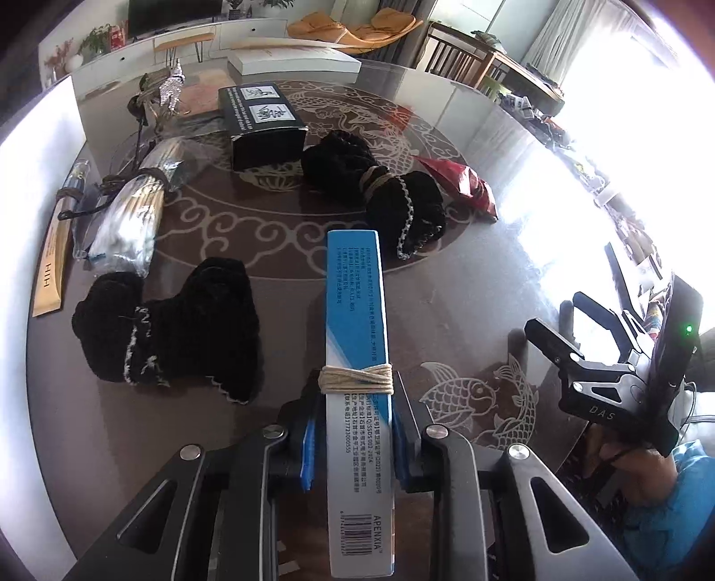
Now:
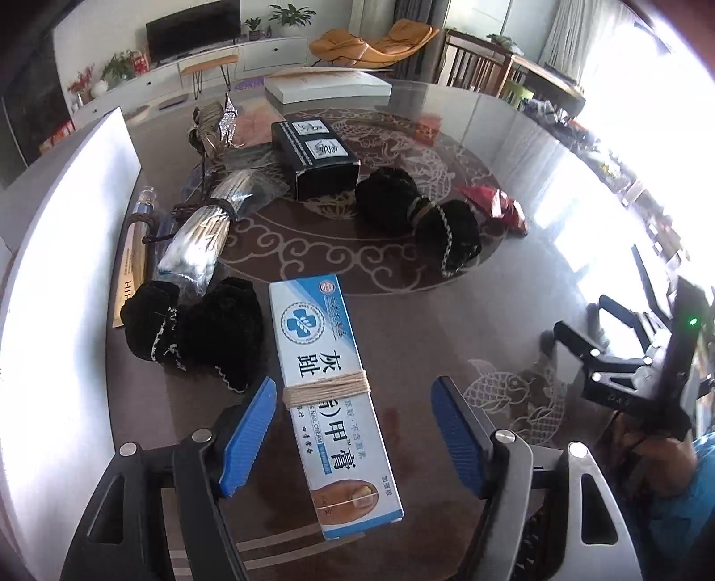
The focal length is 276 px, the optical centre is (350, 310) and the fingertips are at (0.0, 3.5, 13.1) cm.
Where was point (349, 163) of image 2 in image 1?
[295, 128]
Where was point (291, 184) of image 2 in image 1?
[229, 153]
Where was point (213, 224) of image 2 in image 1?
[147, 194]
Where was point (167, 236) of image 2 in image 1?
[90, 211]
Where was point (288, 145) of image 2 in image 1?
[229, 110]
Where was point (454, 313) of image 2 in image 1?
[409, 305]
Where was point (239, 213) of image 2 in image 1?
[173, 183]
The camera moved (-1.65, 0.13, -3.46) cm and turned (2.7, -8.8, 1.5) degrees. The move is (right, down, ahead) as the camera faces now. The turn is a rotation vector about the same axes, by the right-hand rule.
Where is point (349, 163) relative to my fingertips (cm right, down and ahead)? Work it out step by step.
Match in image 1: (295, 128)
Lens distortion: too large to triangulate
Depth ≈ 21.4 cm
Right of the camera ≈ 0.0 cm
Down from the camera ≈ -12.7 cm
Offset = (right, down, depth) − fingertips = (0.0, -12.7, 21.4) − (0.0, 3.5, 13.1) = (0.0, -16.2, 8.3) cm
If I closed now, would that point be between the fingertips? no
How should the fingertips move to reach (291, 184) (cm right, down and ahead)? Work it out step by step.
Match in image 1: (229, 153)
Lens distortion: too large to triangulate
Depth ≈ 22.7 cm
Right of the camera ≈ -5.3 cm
Down from the camera ≈ -11.4 cm
Offset = (right, down, depth) − fingertips = (-5.3, -11.4, 22.7) − (0.0, 3.5, 13.1) = (-5.3, -14.9, 9.6) cm
If I closed now, would that point be between the fingertips? no
